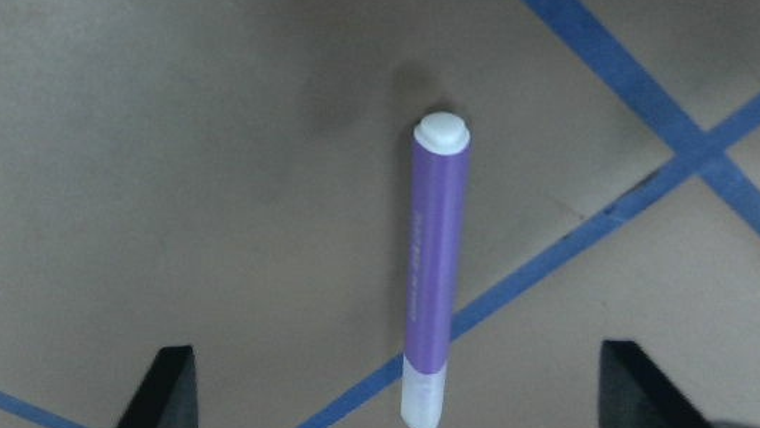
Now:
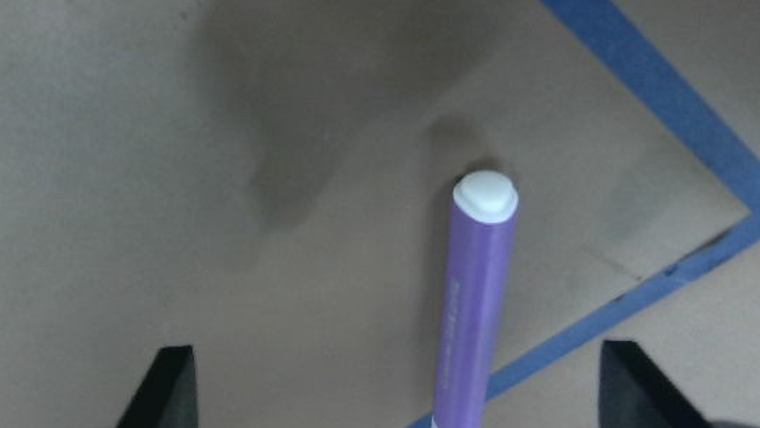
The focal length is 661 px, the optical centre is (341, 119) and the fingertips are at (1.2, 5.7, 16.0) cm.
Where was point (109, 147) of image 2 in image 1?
[115, 90]
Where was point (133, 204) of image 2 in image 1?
[135, 145]
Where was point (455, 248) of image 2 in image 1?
[417, 182]
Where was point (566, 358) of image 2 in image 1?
[522, 297]
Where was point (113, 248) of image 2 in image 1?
[116, 187]
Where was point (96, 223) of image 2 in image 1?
[102, 162]
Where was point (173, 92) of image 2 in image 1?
[171, 38]
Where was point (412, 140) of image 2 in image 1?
[379, 84]
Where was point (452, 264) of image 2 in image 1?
[415, 197]
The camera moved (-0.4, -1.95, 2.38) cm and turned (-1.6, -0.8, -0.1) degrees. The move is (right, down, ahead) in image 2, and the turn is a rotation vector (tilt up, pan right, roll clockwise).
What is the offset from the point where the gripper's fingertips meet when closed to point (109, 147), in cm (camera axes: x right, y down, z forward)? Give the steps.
Same point in image 1: (115, 90)
Lens distortion: small
With the camera's turn undone = (115, 90) rotated by (1.6, 0.8, 0.1) degrees = (125, 71)
Shift in y = 71 - 147 = -76 px
Pixels from centre = 71 - 119 = -48 px
Depth = (focal length * move down - pixels from centre * move ahead) / shift = (661 * (-1.95) - (-48) * 2.38) / (-76) = (-1288.95 - (-114.24)) / (-76) = -1174.71 / (-76) = 15.5 cm
Right of the camera = (x - centre x) * depth / focal length = (109 - 341) * 15.5 / 661 = -5.4 cm
Down from the camera = (y - centre y) * depth / focal length = (147 - 119) * 15.5 / 661 = 0.7 cm
From the fingertips = (right, down, depth) - fingertips = (-5.4, 0.7, 15.5) - (1.2, 5.7, 16.0) = (-6.6, -5.0, -0.5) cm
Between the fingers? no
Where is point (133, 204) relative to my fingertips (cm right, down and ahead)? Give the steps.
Same point in image 1: (135, 145)
Lens distortion: small
With the camera's turn undone = (135, 145) rotated by (1.6, 0.8, 0.1) degrees = (145, 126)
Shift in y = 126 - 204 = -78 px
Pixels from centre = 126 - 119 = 7 px
Depth = (focal length * move down - pixels from centre * move ahead) / shift = (661 * (-1.95) - 7 * 2.38) / (-78) = (-1288.95 - 16.66) / (-78) = -1305.61 / (-78) = 16.7 cm
Right of the camera = (x - centre x) * depth / focal length = (133 - 341) * 16.7 / 661 = -5.3 cm
Down from the camera = (y - centre y) * depth / focal length = (204 - 119) * 16.7 / 661 = 2.1 cm
From the fingertips = (right, down, depth) - fingertips = (-5.3, 2.1, 16.7) - (1.2, 5.7, 16.0) = (-6.5, -3.6, 0.7) cm
Between the fingers? no
